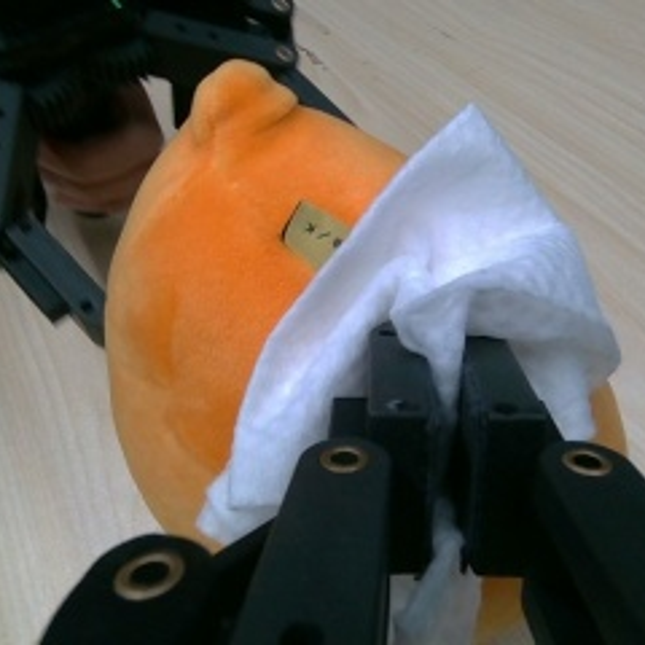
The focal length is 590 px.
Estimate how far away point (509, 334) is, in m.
0.097
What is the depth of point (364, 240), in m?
0.099
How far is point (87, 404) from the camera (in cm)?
22.2
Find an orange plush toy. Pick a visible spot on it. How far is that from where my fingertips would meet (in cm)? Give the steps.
Where the fingertips would meet: pixel (419, 356), depth: about 11.2 cm
Orange plush toy: pixel (208, 278), depth: about 11.0 cm
Ahead = object depth - fingertip depth = 11.0 - 11.2 = -0.2 cm
Right of the fingertips: about -4.0 cm
Down from the fingertips: about -1.5 cm
Straight-line distance = sqrt(ahead^2 + right^2 + down^2) = sqrt((-0.2)^2 + (-4.0)^2 + (-1.5)^2) = 4.3 cm
